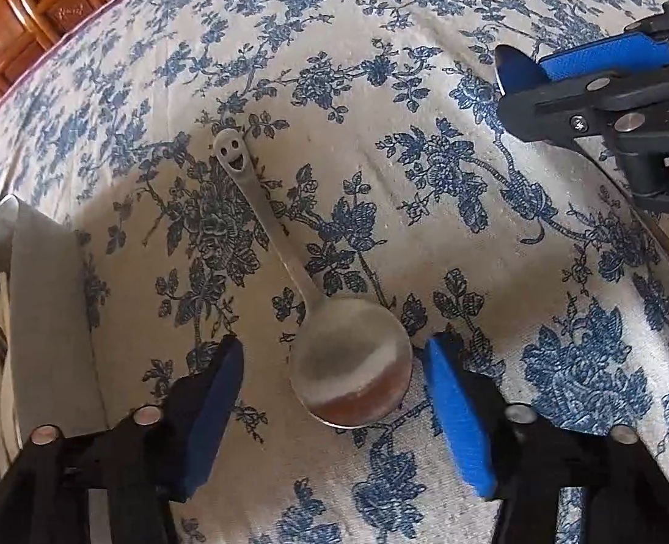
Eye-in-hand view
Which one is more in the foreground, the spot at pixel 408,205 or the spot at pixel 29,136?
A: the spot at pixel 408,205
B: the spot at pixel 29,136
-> A
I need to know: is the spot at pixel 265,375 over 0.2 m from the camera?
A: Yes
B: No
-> B
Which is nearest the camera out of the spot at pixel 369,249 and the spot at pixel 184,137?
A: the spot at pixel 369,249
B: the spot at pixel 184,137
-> A
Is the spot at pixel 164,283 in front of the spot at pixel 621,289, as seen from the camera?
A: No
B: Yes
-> A
